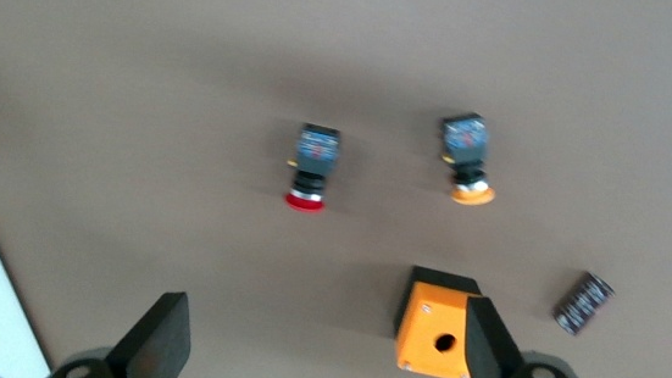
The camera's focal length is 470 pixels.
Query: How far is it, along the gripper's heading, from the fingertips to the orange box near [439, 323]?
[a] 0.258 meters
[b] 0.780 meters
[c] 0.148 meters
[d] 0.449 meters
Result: a
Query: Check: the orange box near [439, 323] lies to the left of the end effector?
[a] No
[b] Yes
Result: a
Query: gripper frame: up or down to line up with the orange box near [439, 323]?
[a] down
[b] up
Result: a
